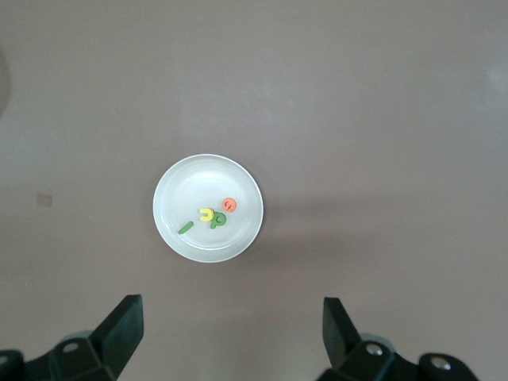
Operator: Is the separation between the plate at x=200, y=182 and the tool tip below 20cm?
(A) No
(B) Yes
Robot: A
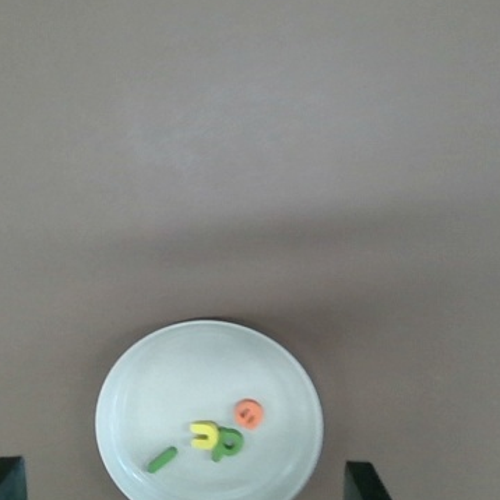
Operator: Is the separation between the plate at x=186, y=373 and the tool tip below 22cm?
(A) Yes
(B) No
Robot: B
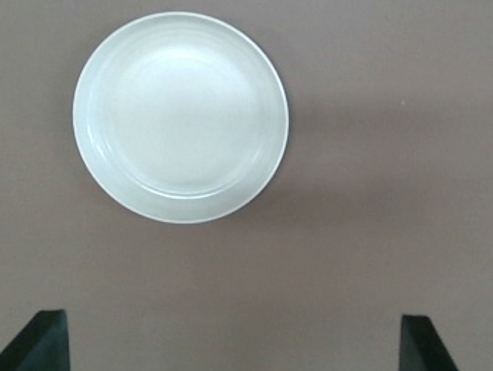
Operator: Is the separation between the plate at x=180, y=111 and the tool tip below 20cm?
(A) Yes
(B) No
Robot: B
